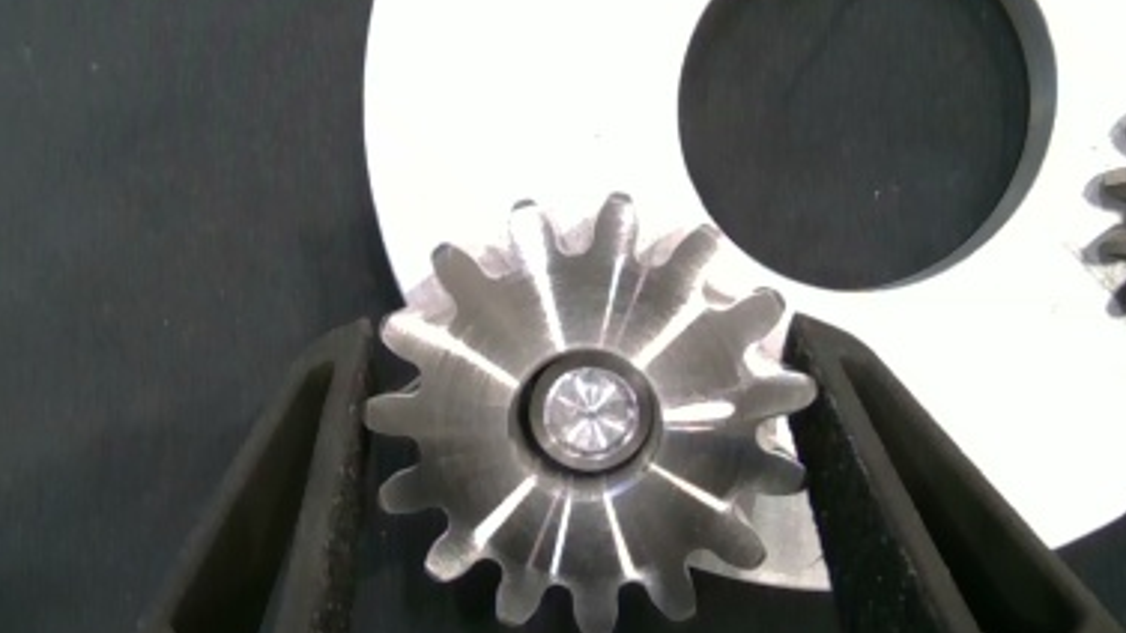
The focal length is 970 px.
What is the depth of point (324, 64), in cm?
14.1
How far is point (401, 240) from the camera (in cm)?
13.8
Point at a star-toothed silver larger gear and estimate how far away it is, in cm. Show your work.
Position in the image: (589, 401)
Opposite edges: (558, 586), (627, 201)
Span in pixels = sqrt((627 - 558)**2 + (586 - 201)**2) = 391 px
Actual span ~ 4.2 cm
Distance = focal length * actual span / span in pixels = 970 * 4.2 / 391 = 10.4 cm
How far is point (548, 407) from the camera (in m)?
0.10
